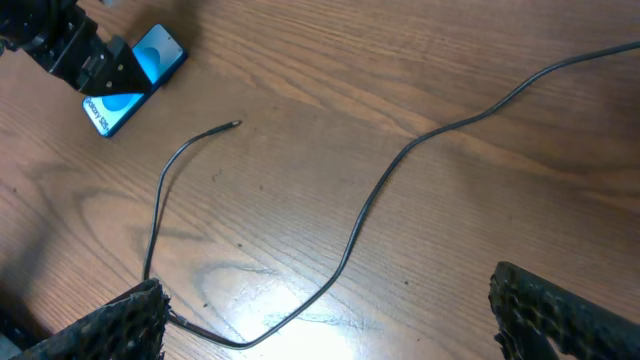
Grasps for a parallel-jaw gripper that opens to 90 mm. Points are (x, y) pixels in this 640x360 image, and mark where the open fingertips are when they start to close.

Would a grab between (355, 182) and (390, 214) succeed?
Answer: Yes

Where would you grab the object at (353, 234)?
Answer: [[361, 190], [385, 203]]

